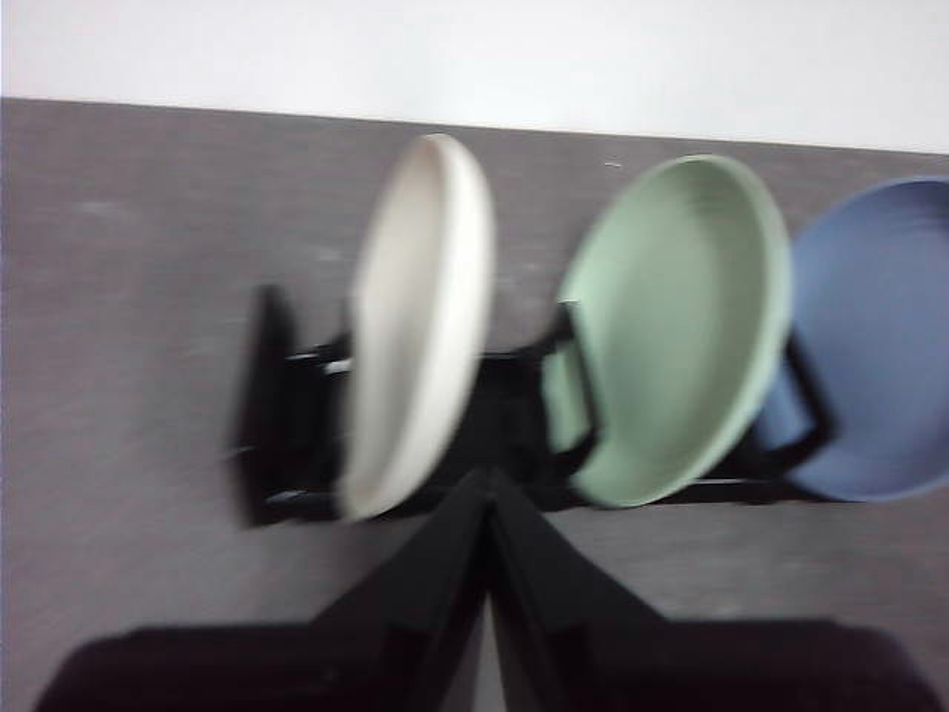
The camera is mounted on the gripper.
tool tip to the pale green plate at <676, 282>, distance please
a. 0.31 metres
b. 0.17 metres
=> a.
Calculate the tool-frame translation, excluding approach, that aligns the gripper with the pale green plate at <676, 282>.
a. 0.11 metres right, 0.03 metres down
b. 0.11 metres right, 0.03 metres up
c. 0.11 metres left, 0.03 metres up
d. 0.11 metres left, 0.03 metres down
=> a.
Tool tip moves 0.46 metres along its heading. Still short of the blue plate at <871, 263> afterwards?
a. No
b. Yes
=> a.
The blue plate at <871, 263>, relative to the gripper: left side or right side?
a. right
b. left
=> a.
